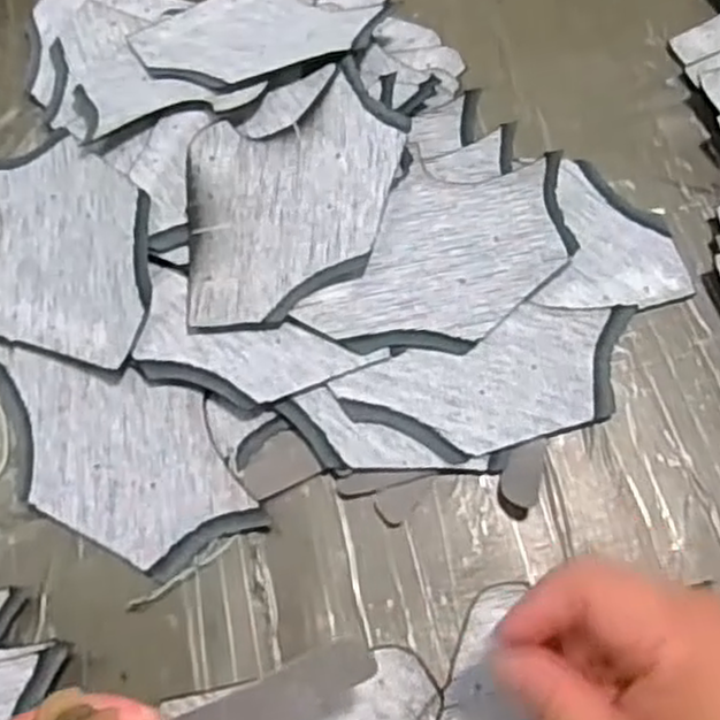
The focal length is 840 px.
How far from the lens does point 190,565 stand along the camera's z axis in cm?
38.7

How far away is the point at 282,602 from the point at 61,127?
271 mm

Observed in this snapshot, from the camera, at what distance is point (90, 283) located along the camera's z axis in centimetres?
41.8

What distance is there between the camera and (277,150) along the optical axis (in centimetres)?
41.8

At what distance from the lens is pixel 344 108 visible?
415 mm

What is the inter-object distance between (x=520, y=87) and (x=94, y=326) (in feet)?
0.861

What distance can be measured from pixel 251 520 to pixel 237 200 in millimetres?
150

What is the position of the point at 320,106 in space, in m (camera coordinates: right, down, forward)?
(-0.020, -0.132, 0.418)

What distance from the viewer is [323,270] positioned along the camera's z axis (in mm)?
404

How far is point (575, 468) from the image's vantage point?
1.286 feet

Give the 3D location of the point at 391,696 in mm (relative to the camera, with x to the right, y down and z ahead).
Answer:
(13, 128, 361)

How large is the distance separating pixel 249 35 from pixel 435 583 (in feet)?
0.979

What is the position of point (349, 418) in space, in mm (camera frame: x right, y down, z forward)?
(-4, 24, 397)

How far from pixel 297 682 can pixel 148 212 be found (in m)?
0.225

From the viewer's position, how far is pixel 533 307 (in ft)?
1.344

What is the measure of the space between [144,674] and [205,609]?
0.033 m

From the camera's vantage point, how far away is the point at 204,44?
451mm

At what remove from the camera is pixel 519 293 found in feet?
1.333
